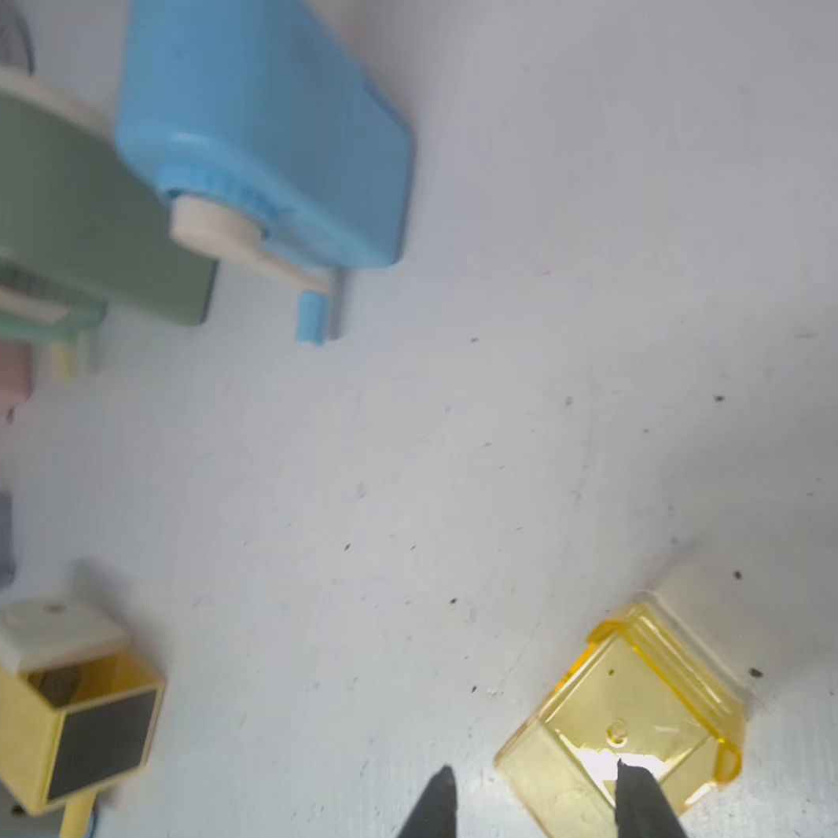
> Along the approach vector, what's the offset from the TCP to the yellow pencil sharpener seen at (64, 711)? Measure in inches.
~3.6 inches
> how far sideways is the yellow pencil sharpener seen at (64, 711) from the tool tip
Measure in inches.
Left 7.1 inches
